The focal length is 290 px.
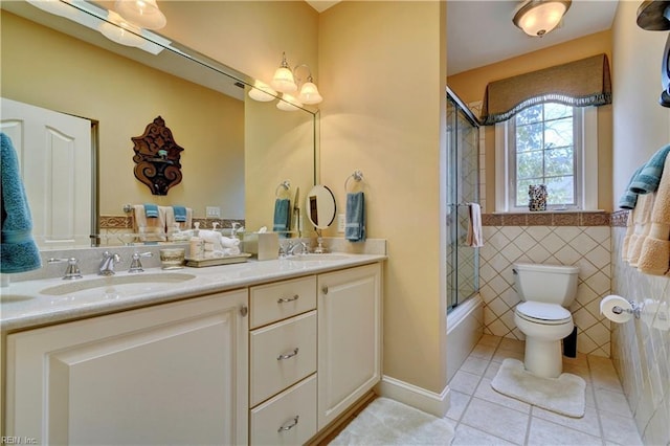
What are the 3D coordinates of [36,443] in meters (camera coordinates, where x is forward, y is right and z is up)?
(0.66, -0.68, -0.50)

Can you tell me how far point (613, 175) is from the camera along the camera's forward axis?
219 cm

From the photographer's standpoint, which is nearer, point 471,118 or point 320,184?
point 320,184

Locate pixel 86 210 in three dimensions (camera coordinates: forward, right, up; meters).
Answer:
(1.20, -1.03, 0.05)

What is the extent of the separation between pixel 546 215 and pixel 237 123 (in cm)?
259

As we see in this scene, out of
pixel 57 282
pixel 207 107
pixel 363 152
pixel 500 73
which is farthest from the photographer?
pixel 500 73

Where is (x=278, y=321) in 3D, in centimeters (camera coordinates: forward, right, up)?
(120, -23, -41)

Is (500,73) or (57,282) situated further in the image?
(500,73)

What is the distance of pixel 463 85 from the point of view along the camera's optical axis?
2959 mm

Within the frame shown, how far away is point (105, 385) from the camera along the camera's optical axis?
76 cm

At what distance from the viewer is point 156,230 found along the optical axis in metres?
1.40

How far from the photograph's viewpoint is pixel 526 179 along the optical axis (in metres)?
2.69

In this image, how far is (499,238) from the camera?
2697 mm

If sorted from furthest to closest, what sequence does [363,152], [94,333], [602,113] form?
[602,113] → [363,152] → [94,333]

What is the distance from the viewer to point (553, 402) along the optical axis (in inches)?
67.5

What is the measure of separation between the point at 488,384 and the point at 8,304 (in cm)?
236

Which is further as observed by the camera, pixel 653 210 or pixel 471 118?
pixel 471 118

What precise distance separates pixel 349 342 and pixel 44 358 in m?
1.21

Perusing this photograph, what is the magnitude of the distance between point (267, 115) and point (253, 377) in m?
1.55

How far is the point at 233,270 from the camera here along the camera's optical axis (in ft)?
4.30

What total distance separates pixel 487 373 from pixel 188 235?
218 cm

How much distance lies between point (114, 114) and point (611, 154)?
10.9 feet

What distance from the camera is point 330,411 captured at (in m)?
1.43
